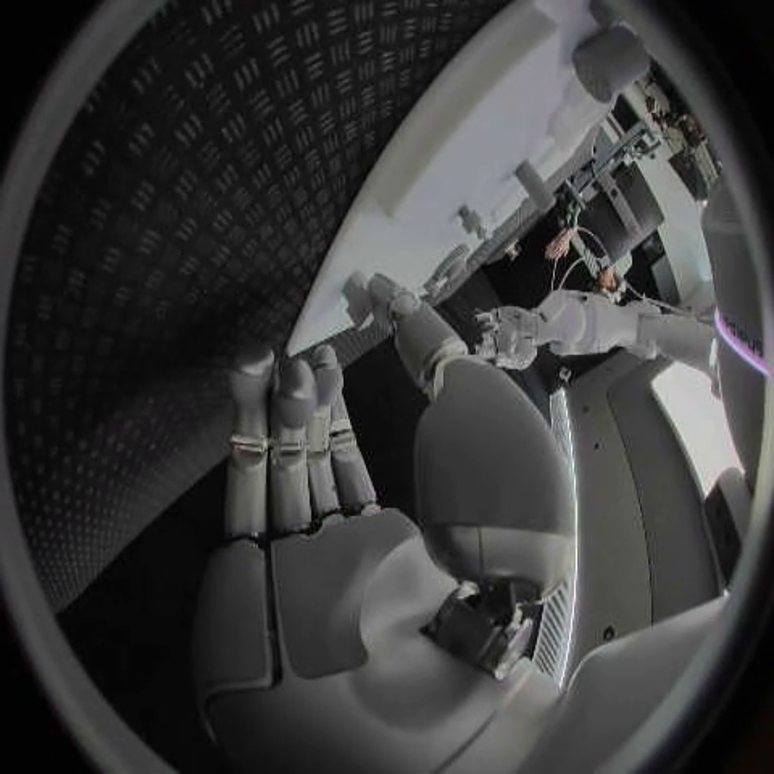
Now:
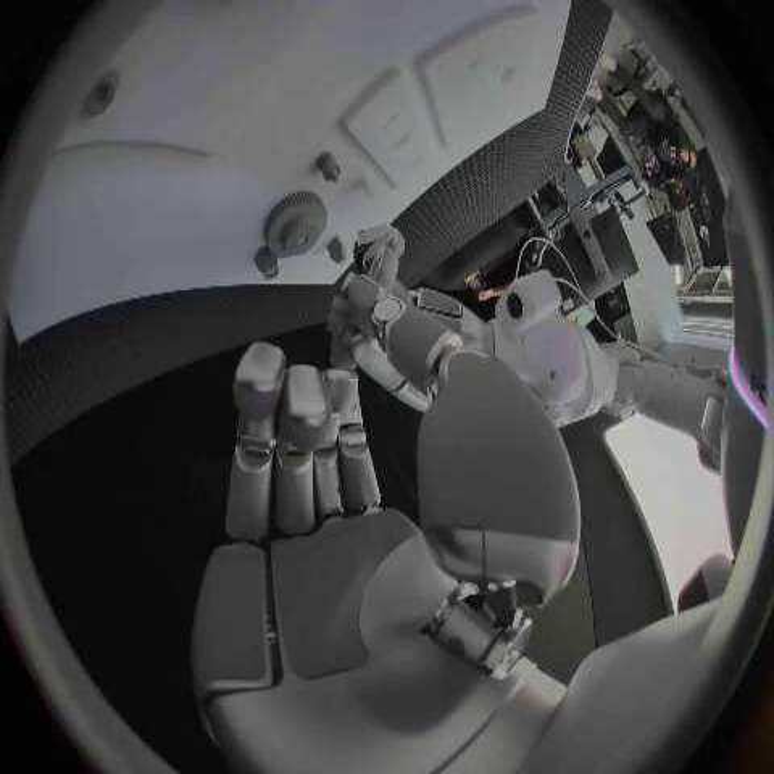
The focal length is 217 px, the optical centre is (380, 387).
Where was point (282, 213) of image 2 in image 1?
[453, 261]
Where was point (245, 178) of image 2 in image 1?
[447, 246]
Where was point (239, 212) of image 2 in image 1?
[434, 262]
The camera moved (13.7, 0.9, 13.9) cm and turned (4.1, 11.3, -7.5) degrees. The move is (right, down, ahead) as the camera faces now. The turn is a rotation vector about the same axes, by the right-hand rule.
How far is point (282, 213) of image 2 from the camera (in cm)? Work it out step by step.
Match in image 1: (453, 261)
Lens distortion: too large to triangulate
Estimated depth ≈ 14.3 cm
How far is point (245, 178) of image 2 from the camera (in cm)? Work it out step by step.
Match in image 1: (447, 246)
Lens distortion: too large to triangulate
Estimated depth ≈ 10.3 cm
